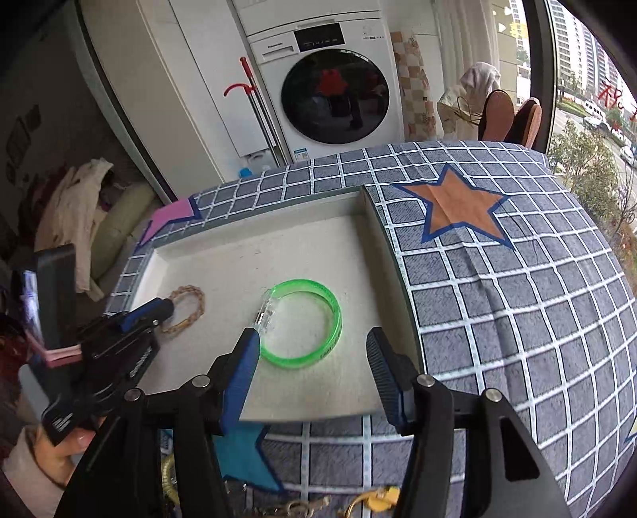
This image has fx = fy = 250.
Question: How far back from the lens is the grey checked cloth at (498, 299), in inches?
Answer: Approximately 6.3 inches

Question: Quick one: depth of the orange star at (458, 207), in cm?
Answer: Approximately 23.3 centimetres

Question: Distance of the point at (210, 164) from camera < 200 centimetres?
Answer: Yep

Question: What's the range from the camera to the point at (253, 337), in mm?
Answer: Approximately 112 millimetres

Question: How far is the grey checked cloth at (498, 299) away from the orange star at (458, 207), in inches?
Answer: Approximately 4.7 inches

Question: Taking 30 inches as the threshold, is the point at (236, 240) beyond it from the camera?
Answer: Nope

